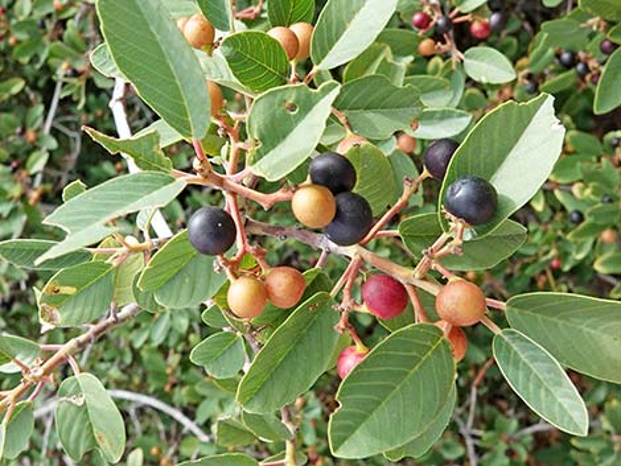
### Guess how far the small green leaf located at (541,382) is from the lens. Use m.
~0.232 m

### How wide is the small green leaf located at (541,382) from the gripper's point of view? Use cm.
~1.0 cm

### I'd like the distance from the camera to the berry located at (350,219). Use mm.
~232 mm

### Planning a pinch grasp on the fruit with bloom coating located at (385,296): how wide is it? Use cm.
~0.9 cm

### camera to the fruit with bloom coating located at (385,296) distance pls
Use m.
~0.242 m

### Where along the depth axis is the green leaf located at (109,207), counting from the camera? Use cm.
~21.2 cm

